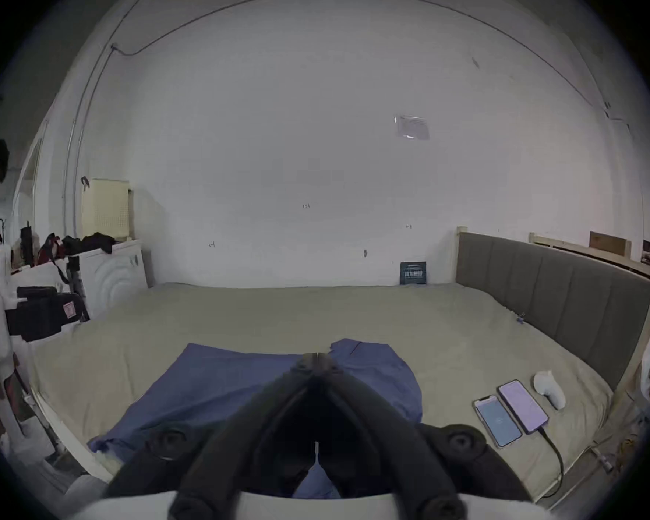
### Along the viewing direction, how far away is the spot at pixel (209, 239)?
1.240 metres

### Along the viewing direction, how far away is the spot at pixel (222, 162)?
1.147 metres

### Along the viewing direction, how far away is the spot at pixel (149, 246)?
1.264 metres

